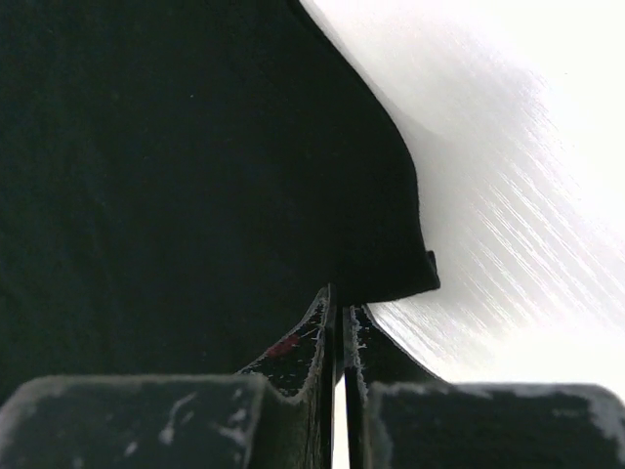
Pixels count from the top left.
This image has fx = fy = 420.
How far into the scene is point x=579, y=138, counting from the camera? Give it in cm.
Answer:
~11.2 cm
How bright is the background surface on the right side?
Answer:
Very bright, nearly washed out.
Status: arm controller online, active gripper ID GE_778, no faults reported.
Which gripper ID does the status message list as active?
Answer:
The active gripper ID is GE_778.
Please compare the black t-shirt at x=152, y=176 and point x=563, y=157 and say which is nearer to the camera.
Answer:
Point x=563, y=157
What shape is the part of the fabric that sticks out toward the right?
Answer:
It has a curved edge that comes down to a blunt corner.
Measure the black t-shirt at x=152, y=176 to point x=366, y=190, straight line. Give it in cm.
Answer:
~9.2 cm
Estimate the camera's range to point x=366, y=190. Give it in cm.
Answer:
~14.3 cm
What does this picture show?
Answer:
A piece of very dark fabric lies on a white surface, with the two dark jaws of a gripper at the bottom edge of the view.
